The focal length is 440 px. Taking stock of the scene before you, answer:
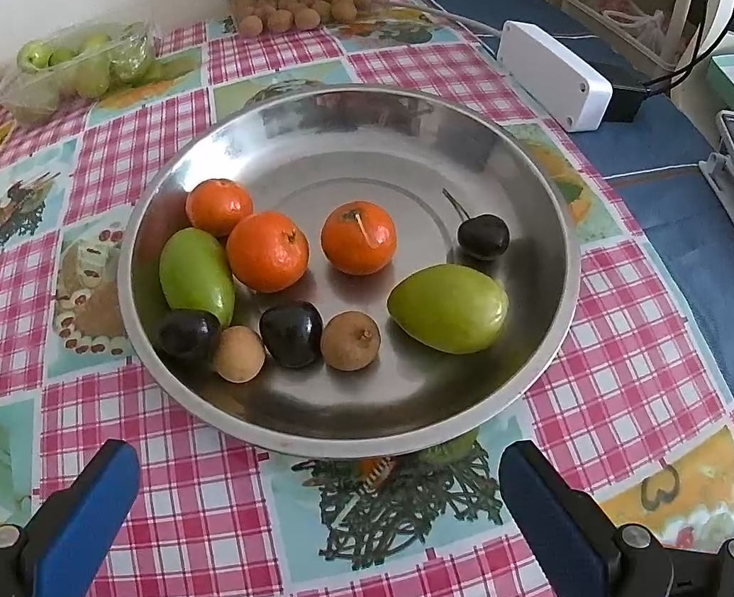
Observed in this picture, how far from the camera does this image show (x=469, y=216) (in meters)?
0.24

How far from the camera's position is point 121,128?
304 mm

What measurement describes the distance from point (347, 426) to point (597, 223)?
194mm

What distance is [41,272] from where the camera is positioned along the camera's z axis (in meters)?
0.23

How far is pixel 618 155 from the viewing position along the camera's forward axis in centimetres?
28.0

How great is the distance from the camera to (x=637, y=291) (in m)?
0.21

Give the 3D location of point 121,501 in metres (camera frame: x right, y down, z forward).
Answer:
(-0.058, 0.049, 0.084)

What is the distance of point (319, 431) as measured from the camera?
16.4 centimetres

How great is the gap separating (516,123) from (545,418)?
0.22m

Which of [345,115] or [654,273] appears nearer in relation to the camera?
[654,273]

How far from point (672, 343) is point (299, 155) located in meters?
0.25

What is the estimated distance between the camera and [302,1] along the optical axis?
0.36 m

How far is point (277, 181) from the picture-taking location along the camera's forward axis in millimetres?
259

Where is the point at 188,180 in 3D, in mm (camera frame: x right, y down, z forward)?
(-103, -71, 235)

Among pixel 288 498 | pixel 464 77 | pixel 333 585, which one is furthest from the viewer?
pixel 464 77

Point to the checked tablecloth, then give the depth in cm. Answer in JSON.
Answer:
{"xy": [191, 515], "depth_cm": 15.8}

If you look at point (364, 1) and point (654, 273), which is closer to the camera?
point (654, 273)

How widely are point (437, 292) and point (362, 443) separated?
0.232ft
